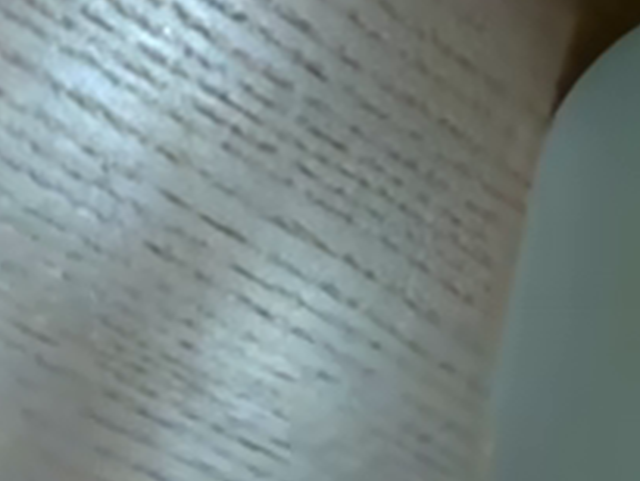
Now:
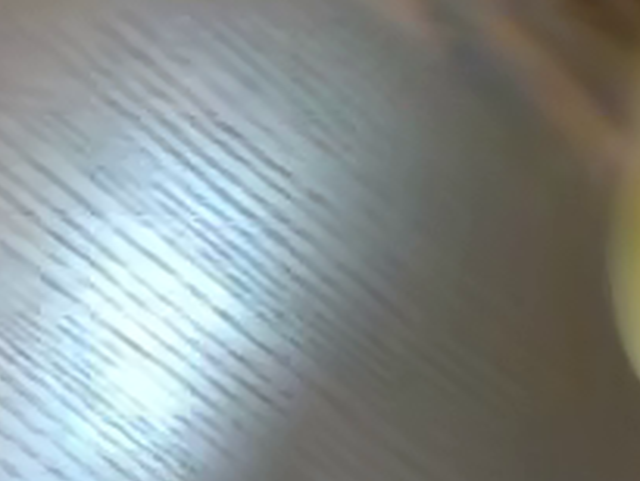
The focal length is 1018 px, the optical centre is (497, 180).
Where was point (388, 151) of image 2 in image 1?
out of view
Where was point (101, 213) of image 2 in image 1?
out of view
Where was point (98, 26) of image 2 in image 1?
out of view
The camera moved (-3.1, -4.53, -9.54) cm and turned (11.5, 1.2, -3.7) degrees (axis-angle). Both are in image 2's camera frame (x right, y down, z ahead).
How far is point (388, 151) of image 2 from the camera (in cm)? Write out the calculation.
Match in image 1: out of view, so can't triangulate
Depth: about 20.4 cm
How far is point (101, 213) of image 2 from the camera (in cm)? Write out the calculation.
Match in image 1: out of view, so can't triangulate
Depth: about 20.8 cm
